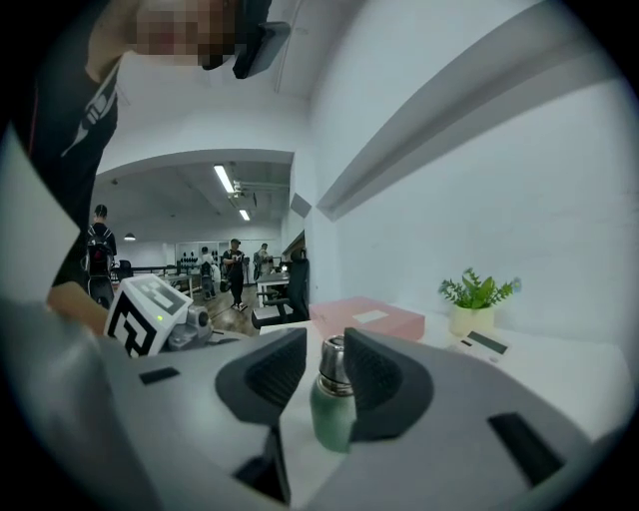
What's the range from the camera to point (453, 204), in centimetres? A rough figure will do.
39 cm
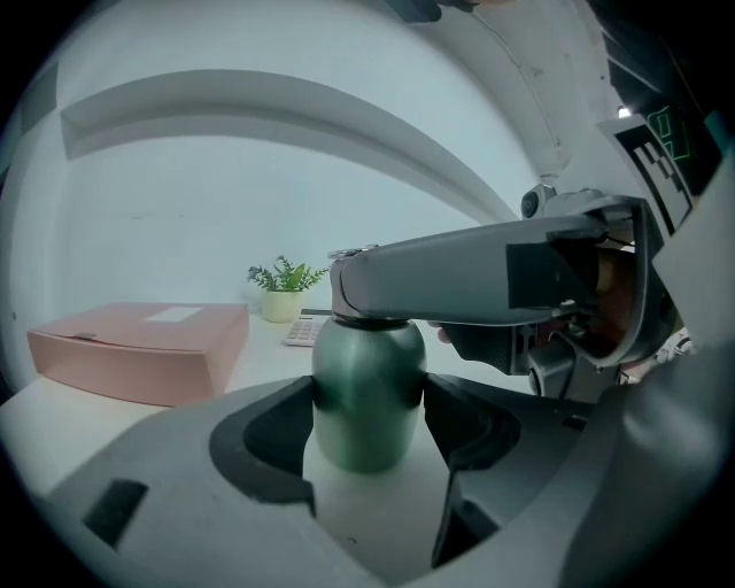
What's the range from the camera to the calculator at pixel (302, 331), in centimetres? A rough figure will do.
31 cm
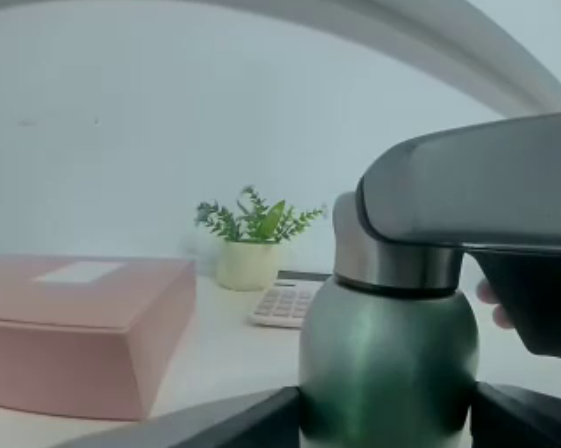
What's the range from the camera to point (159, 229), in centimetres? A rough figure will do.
53 cm
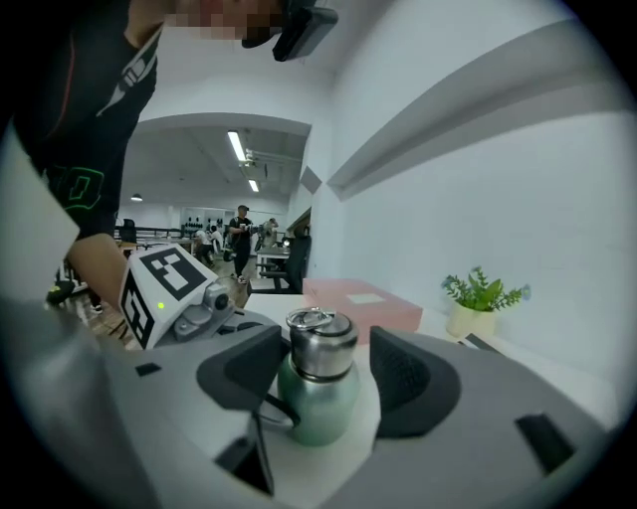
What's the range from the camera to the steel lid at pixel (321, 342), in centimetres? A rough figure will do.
8 cm
